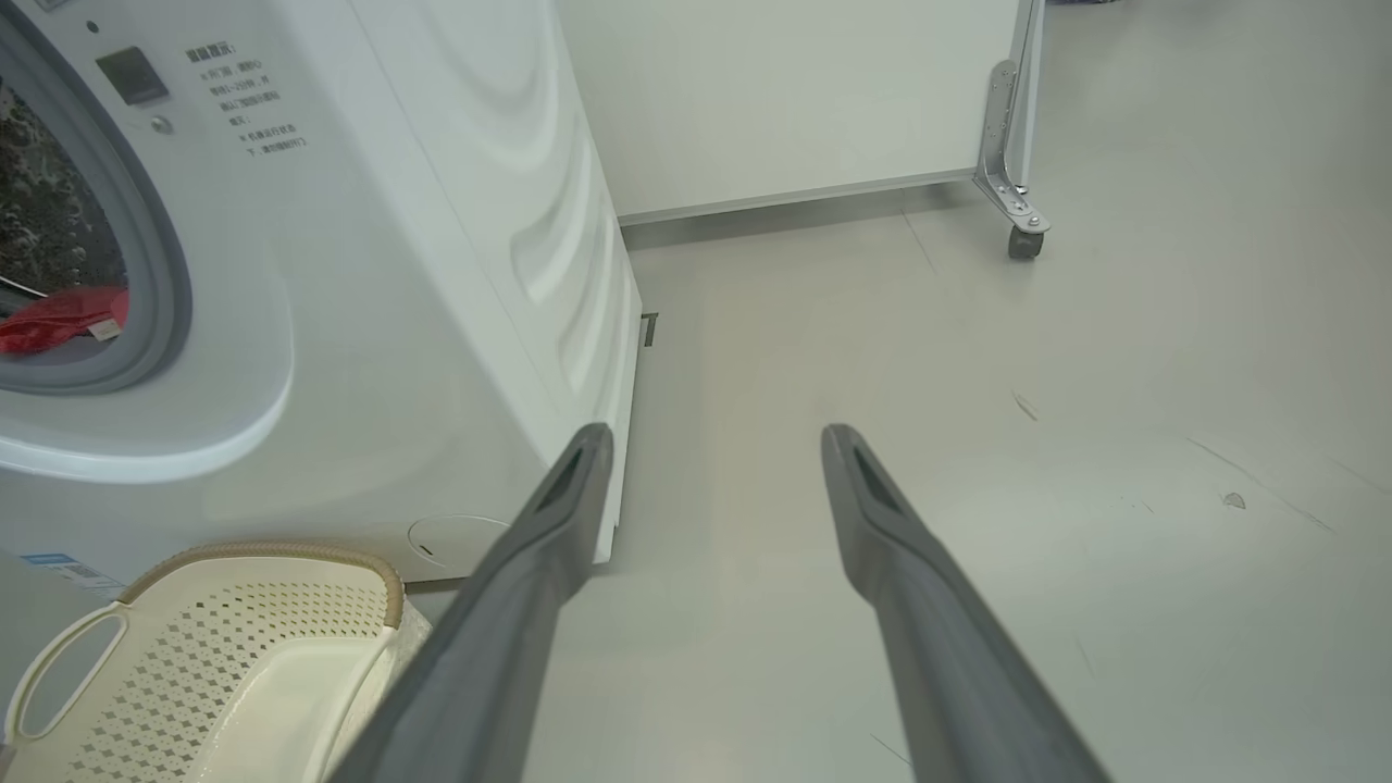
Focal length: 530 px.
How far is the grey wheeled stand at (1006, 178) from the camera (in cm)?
75.7
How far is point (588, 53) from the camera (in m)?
0.70
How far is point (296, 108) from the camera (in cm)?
21.5
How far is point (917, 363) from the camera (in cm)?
64.3
